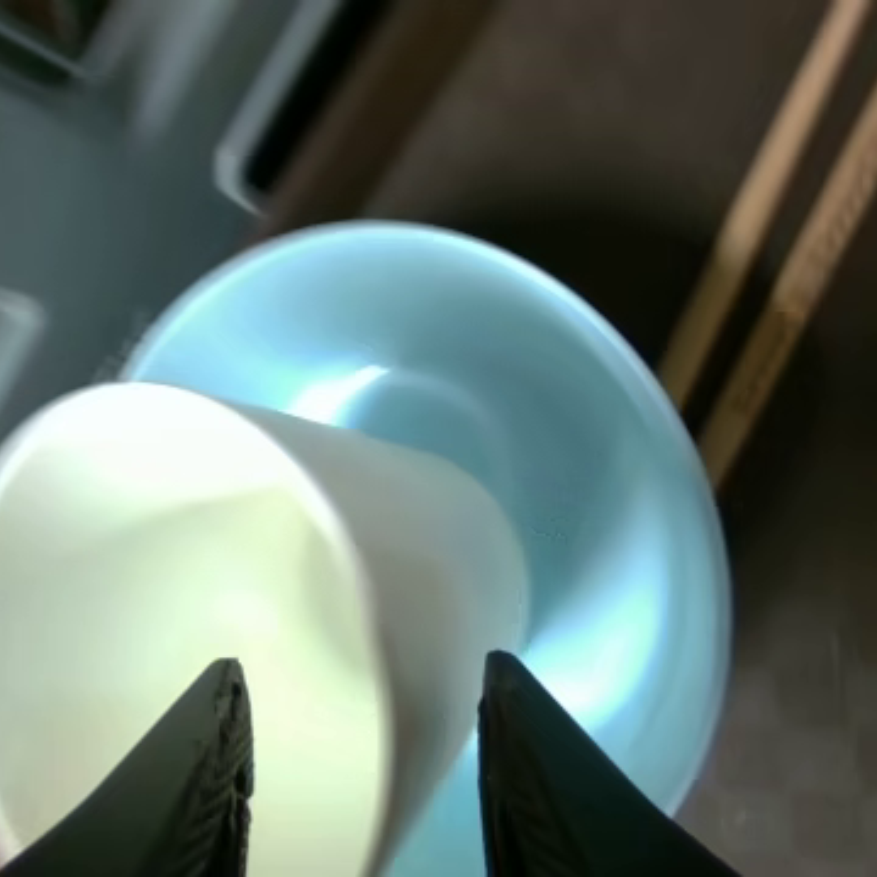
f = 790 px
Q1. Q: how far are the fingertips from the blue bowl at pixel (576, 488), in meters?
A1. About 0.081 m straight-line.

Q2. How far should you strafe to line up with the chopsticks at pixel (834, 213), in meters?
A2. Probably 0.090 m to the right.

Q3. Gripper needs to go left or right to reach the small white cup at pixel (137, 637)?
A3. Should be left.

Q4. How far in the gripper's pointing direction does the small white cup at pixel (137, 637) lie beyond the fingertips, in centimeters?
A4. About 2.8 cm, forward only.

